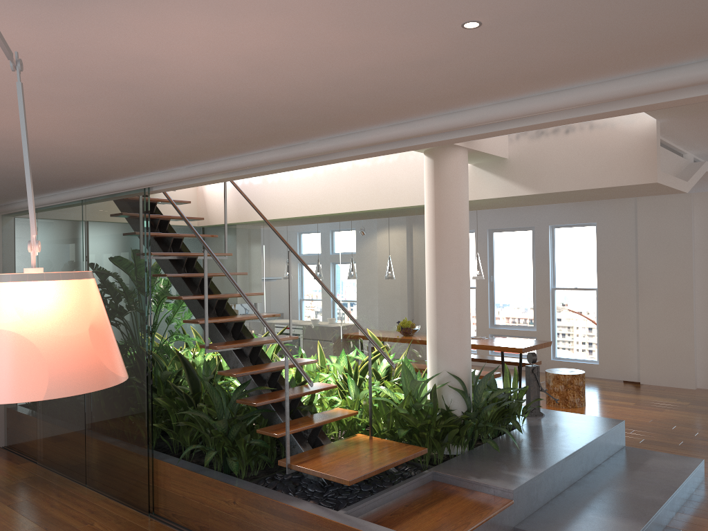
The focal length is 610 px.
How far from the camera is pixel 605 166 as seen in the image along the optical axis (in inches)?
177

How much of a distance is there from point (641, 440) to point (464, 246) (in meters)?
3.05

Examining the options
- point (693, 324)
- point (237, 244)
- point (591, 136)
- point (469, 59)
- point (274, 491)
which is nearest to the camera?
point (469, 59)

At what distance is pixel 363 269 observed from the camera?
6.20 meters

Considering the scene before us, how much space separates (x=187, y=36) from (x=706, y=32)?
1.45 metres

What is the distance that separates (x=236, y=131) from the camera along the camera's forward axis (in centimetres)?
285

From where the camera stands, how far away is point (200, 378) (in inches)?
163

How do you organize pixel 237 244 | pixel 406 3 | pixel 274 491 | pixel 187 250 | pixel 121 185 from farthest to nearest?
1. pixel 237 244
2. pixel 187 250
3. pixel 121 185
4. pixel 274 491
5. pixel 406 3

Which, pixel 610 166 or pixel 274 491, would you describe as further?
pixel 610 166

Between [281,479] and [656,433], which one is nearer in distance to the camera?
[281,479]

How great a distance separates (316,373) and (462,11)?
422 cm

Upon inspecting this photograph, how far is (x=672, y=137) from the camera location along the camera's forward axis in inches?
192

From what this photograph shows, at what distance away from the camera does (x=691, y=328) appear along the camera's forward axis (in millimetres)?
8278

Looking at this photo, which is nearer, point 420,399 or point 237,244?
point 420,399

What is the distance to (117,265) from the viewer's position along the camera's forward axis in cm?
451

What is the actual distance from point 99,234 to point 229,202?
109 inches

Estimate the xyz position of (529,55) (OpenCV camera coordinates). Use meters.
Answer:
(0.54, -0.64, 1.88)

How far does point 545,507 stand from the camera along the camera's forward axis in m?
3.93

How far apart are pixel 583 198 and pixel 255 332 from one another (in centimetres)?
400

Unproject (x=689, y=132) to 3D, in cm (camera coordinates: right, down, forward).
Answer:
(258, -102, 471)

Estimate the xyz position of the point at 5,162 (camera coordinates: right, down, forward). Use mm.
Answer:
(-2026, -596, 3562)

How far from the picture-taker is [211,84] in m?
2.13

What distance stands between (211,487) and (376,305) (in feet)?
8.74
